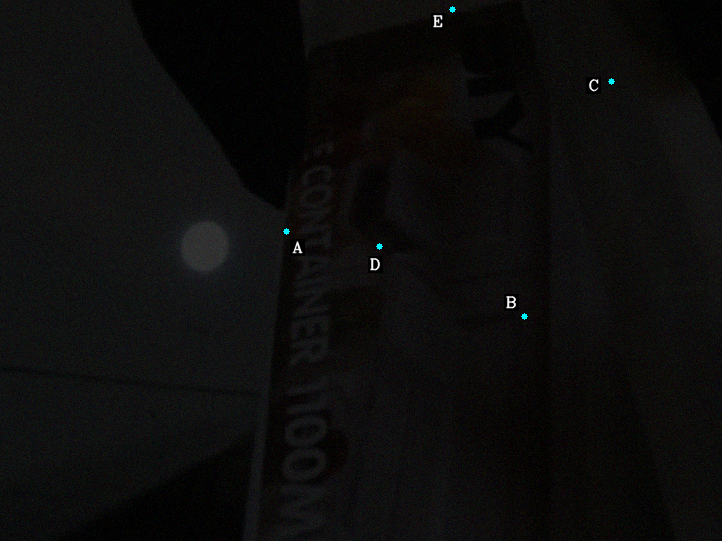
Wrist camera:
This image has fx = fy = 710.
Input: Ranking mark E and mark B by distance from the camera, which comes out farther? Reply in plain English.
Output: Comparing mark B and mark E, the more distant object is mark E.
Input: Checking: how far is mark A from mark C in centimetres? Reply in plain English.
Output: Measured in 3D, the distance from mark A to mark C is 4.6 centimetres.
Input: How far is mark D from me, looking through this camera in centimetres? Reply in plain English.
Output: From the lens, mark D is about 9.4 centimetres away.
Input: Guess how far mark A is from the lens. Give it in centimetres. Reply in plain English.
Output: The camera is separated from mark A by 9.6 centimetres.
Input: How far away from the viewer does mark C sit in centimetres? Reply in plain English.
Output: The z-distance from the camera to mark C is 8.4 centimetres.
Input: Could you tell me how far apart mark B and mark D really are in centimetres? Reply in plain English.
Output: Mark D lies at a distance from mark B of about 2.1 centimetres.
